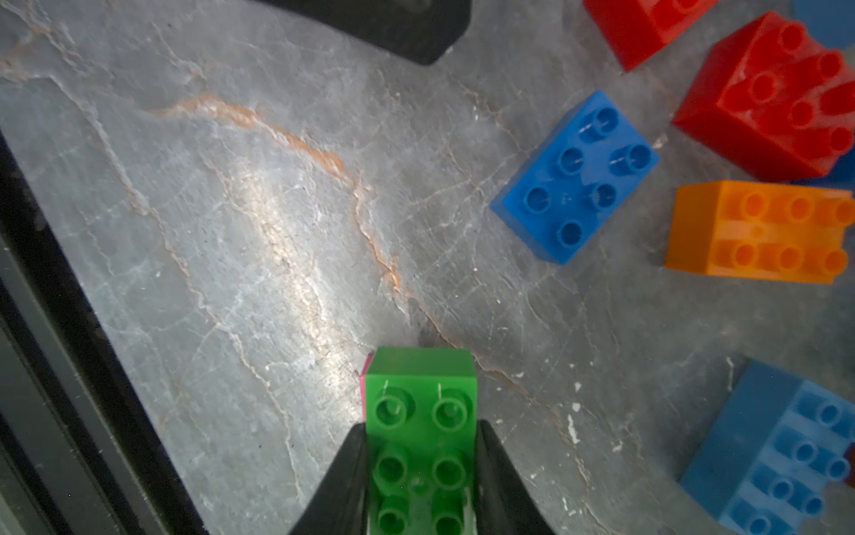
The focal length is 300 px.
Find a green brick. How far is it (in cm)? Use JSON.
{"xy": [420, 383], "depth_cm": 8.3}
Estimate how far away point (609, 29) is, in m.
0.113
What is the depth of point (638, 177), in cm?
10.5
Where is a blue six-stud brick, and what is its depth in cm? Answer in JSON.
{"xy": [589, 166], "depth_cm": 10.4}
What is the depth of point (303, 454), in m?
0.135
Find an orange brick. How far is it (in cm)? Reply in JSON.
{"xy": [746, 229], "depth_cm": 10.8}
